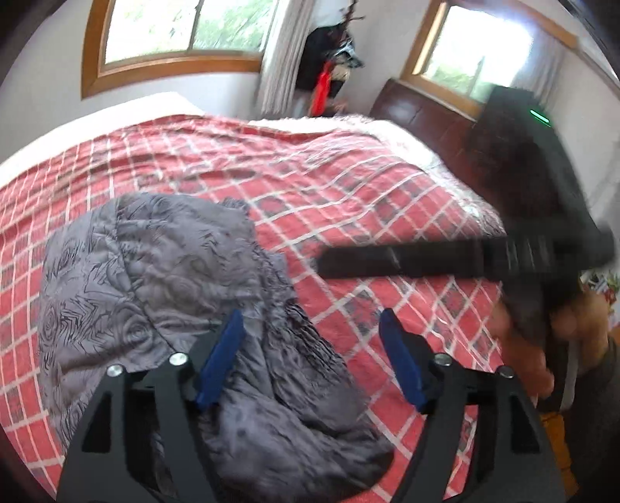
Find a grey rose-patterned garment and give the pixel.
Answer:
(163, 271)

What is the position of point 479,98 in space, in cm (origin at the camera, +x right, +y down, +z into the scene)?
(160.6, -149.3, 146.3)

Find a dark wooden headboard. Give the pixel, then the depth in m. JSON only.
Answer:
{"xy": [426, 116], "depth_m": 1.804}

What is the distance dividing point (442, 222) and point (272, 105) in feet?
6.234

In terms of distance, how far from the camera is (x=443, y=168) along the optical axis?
5.852ft

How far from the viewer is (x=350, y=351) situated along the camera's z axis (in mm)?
229

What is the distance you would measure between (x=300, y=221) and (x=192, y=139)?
1.131 feet

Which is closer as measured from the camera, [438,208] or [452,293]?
[452,293]

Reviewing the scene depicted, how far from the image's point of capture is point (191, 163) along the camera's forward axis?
14.80 inches

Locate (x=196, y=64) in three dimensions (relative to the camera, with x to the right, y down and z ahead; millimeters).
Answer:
(-837, -1381, 1163)

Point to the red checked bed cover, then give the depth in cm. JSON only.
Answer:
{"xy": [349, 174], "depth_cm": 46.7}

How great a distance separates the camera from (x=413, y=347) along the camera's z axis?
84 millimetres

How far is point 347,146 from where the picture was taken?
21.61 inches

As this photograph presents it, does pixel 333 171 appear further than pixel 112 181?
Yes

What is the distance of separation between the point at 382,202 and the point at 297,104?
2.114 m

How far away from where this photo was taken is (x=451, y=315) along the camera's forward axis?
0.332 metres

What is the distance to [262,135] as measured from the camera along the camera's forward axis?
23.15 inches

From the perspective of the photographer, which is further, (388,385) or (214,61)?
(214,61)

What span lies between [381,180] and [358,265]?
40.1 centimetres

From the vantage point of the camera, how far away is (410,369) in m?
0.076
